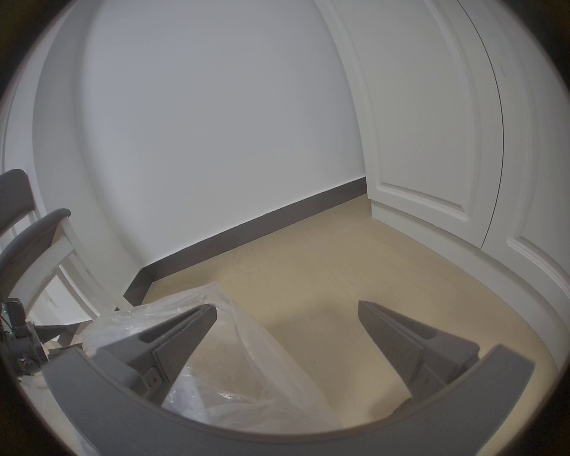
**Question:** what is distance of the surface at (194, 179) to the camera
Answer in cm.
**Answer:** 51.9 centimeters

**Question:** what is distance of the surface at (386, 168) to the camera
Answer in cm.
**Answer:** 38.2 centimeters

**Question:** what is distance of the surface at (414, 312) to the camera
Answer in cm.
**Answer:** 23.1 centimeters

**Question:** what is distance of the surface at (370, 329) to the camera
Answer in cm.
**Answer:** 7.4 centimeters

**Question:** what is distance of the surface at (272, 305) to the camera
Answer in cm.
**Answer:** 36.6 centimeters

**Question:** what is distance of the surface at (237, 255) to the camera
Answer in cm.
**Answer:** 61.8 centimeters

